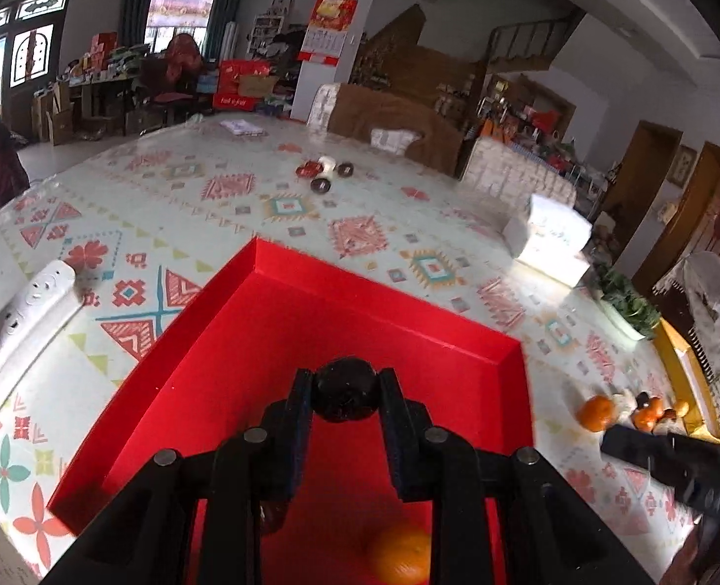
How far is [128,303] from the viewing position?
0.18 m

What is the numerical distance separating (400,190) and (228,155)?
29.4cm

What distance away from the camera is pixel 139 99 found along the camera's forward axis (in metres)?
2.01

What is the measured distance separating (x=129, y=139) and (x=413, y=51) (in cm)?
363.4

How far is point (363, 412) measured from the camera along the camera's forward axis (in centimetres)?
10.7

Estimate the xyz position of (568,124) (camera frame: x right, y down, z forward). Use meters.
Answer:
(3.182, -2.539, 3.256)

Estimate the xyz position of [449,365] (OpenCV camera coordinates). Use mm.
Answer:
(71, 58, 229)

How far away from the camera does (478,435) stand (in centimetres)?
18.7

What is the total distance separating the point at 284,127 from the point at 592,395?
77.6 cm

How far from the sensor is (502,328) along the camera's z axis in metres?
0.29

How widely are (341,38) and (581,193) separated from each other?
3339mm

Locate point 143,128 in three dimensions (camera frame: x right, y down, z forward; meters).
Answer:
(-2.258, -1.760, 2.231)

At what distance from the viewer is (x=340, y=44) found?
1.83 metres

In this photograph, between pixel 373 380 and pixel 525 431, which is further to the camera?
pixel 525 431

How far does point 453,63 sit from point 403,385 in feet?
14.68

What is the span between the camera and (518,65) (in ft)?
10.14

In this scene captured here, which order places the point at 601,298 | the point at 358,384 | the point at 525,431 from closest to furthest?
the point at 358,384
the point at 525,431
the point at 601,298

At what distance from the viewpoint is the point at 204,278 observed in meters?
0.23

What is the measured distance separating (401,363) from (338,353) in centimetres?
4.8

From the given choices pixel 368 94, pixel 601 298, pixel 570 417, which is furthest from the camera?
pixel 368 94

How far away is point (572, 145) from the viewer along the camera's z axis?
11.096 ft

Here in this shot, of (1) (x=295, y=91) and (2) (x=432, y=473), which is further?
(1) (x=295, y=91)

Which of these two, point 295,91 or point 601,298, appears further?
point 295,91
